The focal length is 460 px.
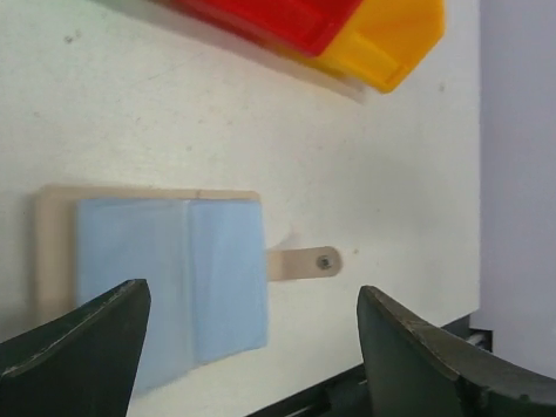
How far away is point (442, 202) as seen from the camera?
61.3 centimetres

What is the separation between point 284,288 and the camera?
13.29 inches

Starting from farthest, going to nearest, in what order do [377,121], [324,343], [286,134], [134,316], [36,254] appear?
1. [377,121]
2. [324,343]
3. [286,134]
4. [36,254]
5. [134,316]

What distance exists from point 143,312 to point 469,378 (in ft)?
0.330

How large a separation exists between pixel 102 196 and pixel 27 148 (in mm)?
40

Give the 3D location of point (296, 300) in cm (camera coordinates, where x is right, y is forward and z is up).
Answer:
(1.4, 34.7, -7.0)

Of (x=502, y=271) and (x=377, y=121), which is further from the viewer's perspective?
(x=502, y=271)

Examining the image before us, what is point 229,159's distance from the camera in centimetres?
29.7

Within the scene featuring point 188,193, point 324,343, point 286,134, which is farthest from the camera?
point 324,343

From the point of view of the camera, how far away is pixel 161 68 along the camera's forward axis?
0.257 meters

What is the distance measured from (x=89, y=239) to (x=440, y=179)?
1.636 feet

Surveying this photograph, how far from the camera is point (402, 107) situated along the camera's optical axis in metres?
0.517

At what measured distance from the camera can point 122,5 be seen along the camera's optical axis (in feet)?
0.784

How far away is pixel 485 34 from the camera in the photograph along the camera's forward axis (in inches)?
31.56

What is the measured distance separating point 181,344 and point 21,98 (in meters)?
0.148

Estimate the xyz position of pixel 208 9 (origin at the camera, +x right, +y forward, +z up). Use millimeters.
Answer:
(-37, 251, 105)

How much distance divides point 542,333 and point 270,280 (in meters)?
0.601

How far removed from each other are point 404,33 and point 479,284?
490 mm

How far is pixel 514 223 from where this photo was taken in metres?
0.755

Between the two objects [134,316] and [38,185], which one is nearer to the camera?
[134,316]

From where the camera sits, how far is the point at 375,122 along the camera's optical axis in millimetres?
464

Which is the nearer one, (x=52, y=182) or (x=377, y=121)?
(x=52, y=182)

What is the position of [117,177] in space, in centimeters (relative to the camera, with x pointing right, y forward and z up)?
(-8.1, 23.2, 1.5)
